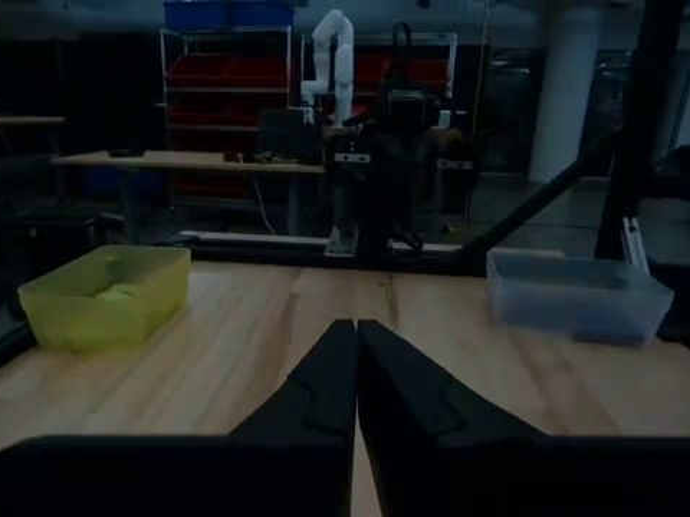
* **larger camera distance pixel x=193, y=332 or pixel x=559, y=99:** pixel x=559, y=99
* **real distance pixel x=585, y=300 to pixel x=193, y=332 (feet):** 1.5
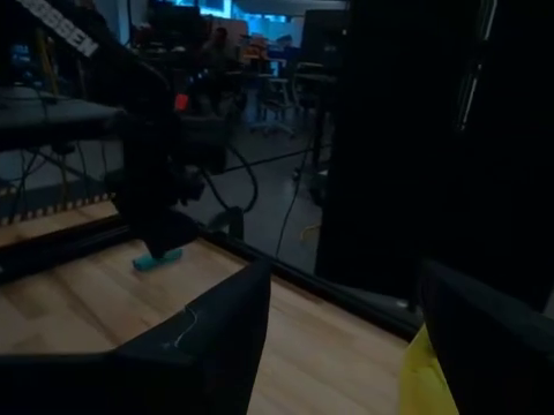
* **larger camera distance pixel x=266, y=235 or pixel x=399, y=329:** pixel x=266, y=235
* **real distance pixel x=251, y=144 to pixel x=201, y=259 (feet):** 12.8
